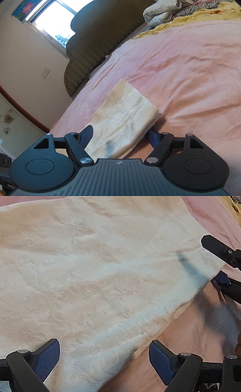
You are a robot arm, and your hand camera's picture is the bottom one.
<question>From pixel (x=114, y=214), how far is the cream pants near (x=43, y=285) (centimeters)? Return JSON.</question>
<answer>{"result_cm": 13.2}</answer>
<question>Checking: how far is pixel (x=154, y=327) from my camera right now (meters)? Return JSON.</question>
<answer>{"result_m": 0.202}</answer>
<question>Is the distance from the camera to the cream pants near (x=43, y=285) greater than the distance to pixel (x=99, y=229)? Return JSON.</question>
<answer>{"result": false}</answer>
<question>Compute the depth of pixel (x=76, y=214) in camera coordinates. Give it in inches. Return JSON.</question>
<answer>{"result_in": 8.6}</answer>
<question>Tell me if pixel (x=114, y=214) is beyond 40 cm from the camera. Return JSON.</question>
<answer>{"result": false}</answer>
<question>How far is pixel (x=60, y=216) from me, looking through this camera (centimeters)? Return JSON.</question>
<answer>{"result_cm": 20.6}</answer>
